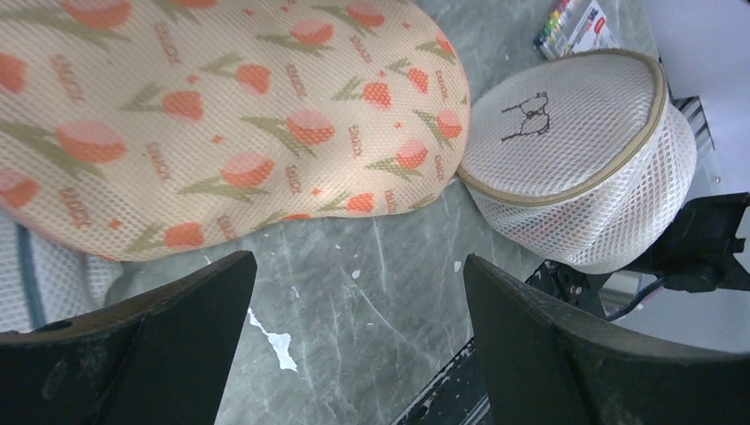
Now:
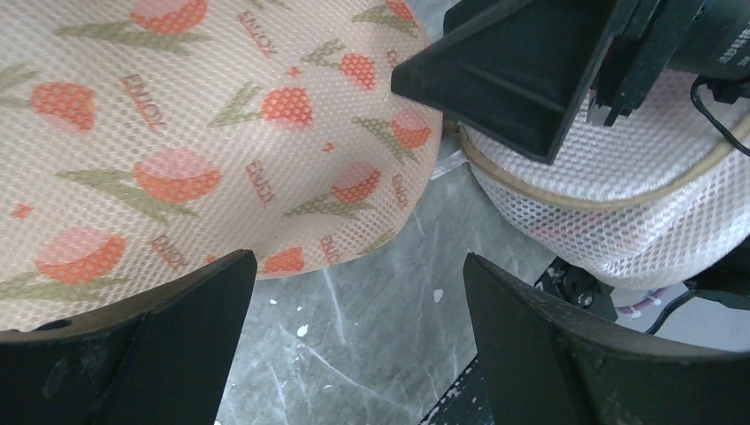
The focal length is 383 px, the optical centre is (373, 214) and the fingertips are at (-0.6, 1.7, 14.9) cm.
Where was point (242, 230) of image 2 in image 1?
[339, 172]
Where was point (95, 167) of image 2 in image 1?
[263, 116]
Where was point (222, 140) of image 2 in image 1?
[337, 108]
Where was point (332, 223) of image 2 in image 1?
[393, 180]
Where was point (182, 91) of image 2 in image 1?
[317, 77]
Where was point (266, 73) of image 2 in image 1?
[366, 72]
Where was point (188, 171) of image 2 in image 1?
[316, 125]
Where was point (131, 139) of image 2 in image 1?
[286, 101]
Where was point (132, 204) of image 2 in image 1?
[281, 141]
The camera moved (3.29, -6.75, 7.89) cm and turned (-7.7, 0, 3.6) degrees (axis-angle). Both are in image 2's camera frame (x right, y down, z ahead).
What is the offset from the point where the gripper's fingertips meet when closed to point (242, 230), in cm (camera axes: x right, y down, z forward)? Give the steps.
In image 1: (339, 172)
Lens distortion: small
With the camera's turn undone = (339, 172) rotated by (7.7, 0, -3.6) degrees = (334, 121)
Parallax in y = 121 - 230 = -109 px
Pixels from centre = 121 - 214 = -93 px
Depth = (focal length * move down - pixels from centre * move ahead) / parallax = (383 * (-6.75) - (-93) * 7.89) / (-109) = (-2585.25 - (-733.77)) / (-109) = -1851.48 / (-109) = 17.0 cm
Right of the camera = (x - centre x) * depth / focal length = (242 - 373) * 17.0 / 383 = -5.8 cm
Down from the camera = (y - centre y) * depth / focal length = (230 - 214) * 17.0 / 383 = 0.7 cm
Offset = (right, down, depth) - fingertips = (-5.8, 0.7, 17.0) - (-0.6, 1.7, 14.9) = (-5.2, -1.0, 2.1) cm
Would closing now pinch that exact spot? no
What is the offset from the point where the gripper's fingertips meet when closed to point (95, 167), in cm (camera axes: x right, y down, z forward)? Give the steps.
In image 1: (263, 116)
Lens distortion: small
With the camera's turn undone = (263, 116) rotated by (7.7, 0, -3.6) degrees = (250, 66)
Parallax in x = 250 - 95 = 155 px
Pixels from centre = 250 - 373 = -123 px
Depth = (focal length * move right - pixels from centre * move ahead) / parallax = (383 * 3.29 - (-123) * 7.89) / 155 = (1260.07 - (-970.47)) / 155 = 2230.54 / 155 = 14.4 cm
Right of the camera: about -10.6 cm
Down from the camera: about -1.8 cm
Offset = (right, down, depth) - fingertips = (-10.6, -1.8, 14.4) - (-0.6, 1.7, 14.9) = (-10.0, -3.5, -0.5) cm
Would closing now pinch that exact spot? no
